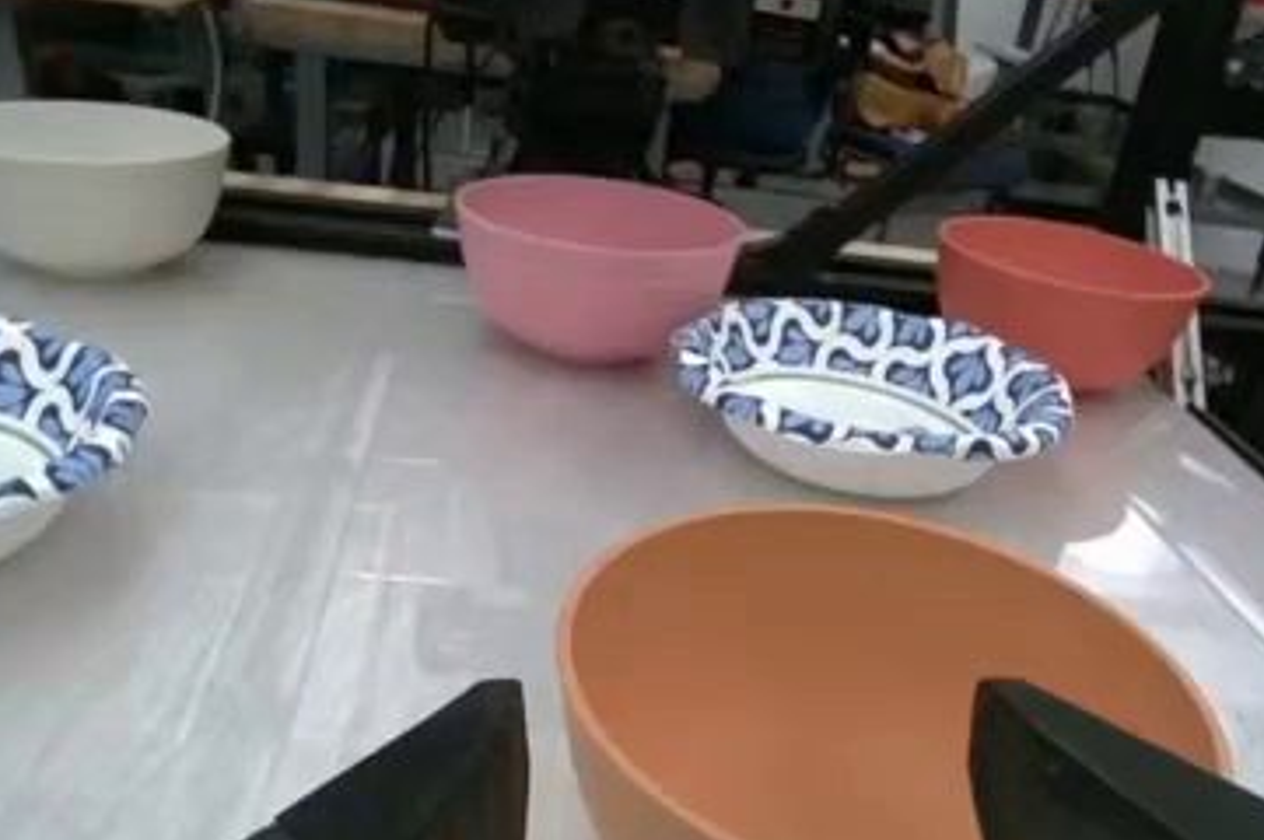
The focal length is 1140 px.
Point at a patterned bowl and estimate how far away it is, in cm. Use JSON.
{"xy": [880, 400], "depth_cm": 62.8}
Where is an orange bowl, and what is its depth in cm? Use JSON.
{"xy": [786, 635], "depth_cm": 33.4}
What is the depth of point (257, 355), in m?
0.589
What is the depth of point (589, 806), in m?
0.248
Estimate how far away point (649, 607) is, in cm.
30.9
